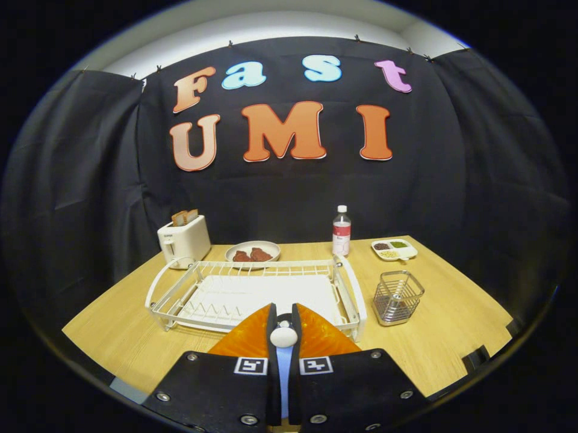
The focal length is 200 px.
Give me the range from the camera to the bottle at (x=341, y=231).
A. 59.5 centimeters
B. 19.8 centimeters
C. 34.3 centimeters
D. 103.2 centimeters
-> A.
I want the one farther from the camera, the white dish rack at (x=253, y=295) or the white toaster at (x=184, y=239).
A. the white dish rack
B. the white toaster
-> B.
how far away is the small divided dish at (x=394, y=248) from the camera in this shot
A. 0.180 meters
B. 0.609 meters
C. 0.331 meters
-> B.
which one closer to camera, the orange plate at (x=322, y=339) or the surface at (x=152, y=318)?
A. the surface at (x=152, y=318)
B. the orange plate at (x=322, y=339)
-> B.
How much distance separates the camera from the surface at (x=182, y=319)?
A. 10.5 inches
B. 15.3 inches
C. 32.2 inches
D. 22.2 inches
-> A.
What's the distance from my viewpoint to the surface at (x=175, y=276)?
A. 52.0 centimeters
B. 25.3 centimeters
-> A.
